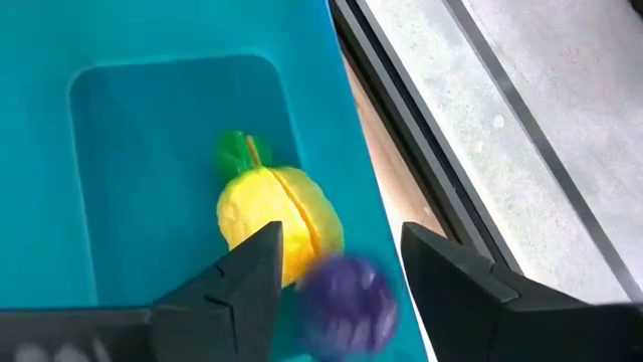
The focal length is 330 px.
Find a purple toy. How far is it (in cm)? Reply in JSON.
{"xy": [349, 312], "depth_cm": 9.8}
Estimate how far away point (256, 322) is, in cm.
7.3
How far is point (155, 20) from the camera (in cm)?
14.9
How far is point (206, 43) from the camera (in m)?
0.171
